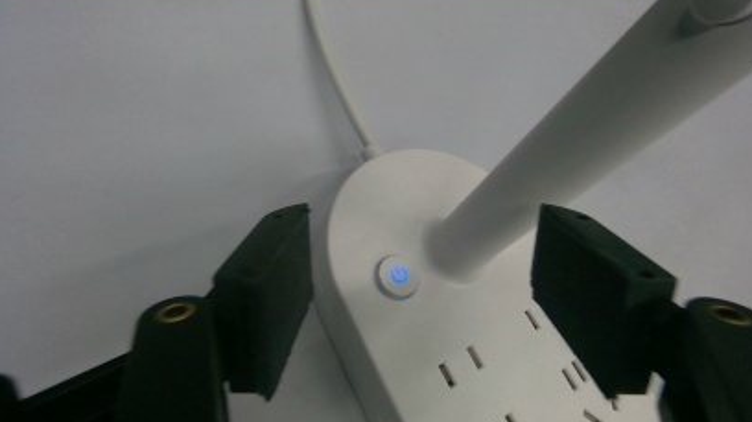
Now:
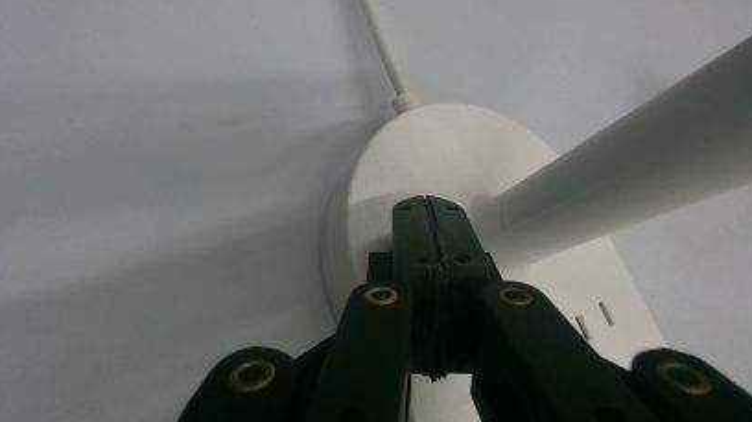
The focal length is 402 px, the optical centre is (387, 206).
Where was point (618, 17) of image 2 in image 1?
[552, 56]
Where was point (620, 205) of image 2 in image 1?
[519, 211]
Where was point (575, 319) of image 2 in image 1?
[524, 309]
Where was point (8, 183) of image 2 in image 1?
[68, 250]
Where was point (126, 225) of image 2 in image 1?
[158, 273]
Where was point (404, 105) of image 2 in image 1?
[370, 154]
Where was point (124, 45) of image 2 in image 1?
[145, 134]
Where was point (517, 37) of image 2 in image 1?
[463, 86]
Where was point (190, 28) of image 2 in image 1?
[194, 115]
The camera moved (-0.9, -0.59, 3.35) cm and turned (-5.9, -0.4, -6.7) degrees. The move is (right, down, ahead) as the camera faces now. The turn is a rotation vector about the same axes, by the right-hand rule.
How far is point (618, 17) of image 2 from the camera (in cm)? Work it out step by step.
In image 1: (552, 56)
Lens distortion: small
Without the rotation = (552, 56) rotated by (5.9, 0.4, 6.7) degrees = (582, 28)
Shift in x = 582 − 618 = -36 px
Pixels from centre = 582 − 387 = 195 px
Depth = (focal length × move right − pixels from centre × move ahead) / shift = (402 × (-0.9) − 195 × 3.35) / (-36) = (-361.8 − 653.25) / (-36) = -1015.05 / (-36) = 28.2 cm
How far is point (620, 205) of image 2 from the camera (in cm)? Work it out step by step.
In image 1: (519, 211)
Lens distortion: small
Without the rotation = (519, 211) rotated by (5.9, 0.4, 6.7) degrees = (523, 185)
Shift in x = 523 − 620 = -97 px
Pixels from centre = 523 − 387 = 136 px
Depth = (focal length × move right − pixels from centre × move ahead) / shift = (402 × (-0.9) − 136 × 3.35) / (-97) = (-361.8 − 455.6) / (-97) = -817.4 / (-97) = 8.4 cm
